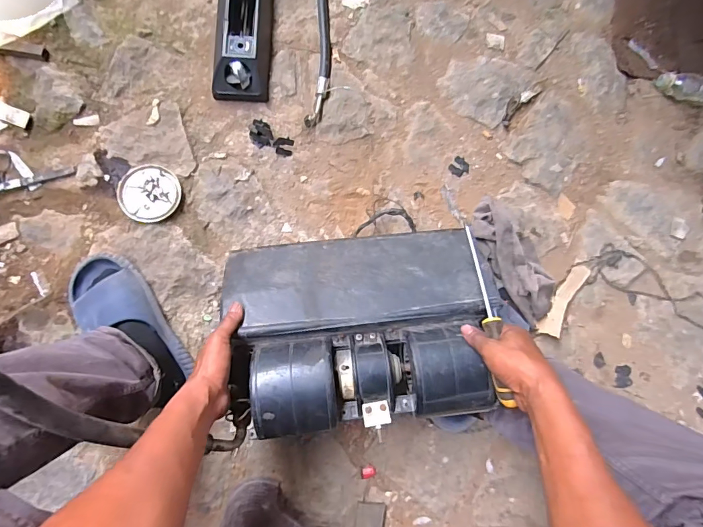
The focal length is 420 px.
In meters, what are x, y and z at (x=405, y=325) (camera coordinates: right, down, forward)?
(0.078, 0.089, 0.595)

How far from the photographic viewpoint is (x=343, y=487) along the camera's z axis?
0.72 m

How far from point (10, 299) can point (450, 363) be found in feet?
2.39

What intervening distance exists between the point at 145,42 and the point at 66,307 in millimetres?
509

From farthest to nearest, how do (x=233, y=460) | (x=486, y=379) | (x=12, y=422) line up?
(x=233, y=460)
(x=486, y=379)
(x=12, y=422)

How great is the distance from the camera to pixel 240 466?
2.339 ft

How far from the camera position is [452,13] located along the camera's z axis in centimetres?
85.6

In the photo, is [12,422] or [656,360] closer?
[12,422]

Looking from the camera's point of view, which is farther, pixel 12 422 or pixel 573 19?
pixel 573 19

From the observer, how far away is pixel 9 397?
34.8 cm

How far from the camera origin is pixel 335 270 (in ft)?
2.04

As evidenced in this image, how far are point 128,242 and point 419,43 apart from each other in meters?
0.68

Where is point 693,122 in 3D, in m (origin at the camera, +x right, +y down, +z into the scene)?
(0.732, -0.302, 0.869)

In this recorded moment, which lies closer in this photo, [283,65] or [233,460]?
[233,460]

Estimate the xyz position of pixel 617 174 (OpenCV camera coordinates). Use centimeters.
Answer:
(55.1, -18.4, 84.6)

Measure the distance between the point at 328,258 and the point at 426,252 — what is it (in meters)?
0.15

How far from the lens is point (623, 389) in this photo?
2.628 ft

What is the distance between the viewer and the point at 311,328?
56.5cm

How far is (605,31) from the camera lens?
882 millimetres

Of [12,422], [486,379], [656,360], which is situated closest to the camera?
[12,422]

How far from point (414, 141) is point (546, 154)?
270 millimetres

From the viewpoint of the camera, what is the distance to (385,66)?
0.83m

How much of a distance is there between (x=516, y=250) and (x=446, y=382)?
346mm
